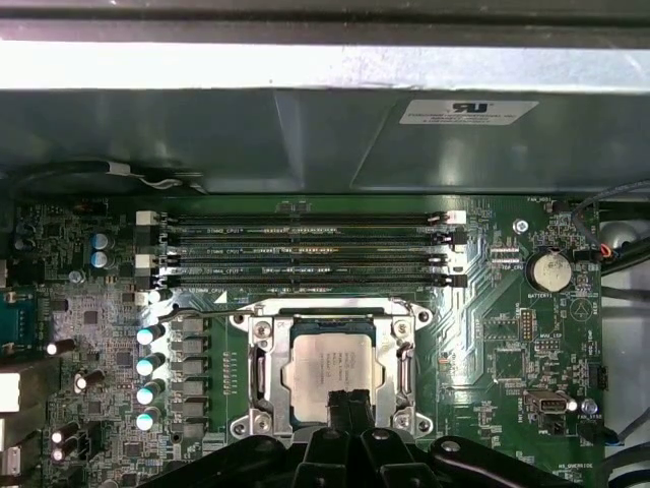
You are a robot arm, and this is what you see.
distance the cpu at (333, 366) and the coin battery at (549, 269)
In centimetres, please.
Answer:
12.2 centimetres
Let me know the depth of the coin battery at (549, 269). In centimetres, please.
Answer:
20.7 centimetres
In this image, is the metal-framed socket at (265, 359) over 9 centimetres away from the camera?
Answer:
yes
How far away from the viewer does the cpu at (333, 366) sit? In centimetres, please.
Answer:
20.0 centimetres
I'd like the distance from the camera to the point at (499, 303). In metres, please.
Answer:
0.212 metres
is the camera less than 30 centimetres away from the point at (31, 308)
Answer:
yes
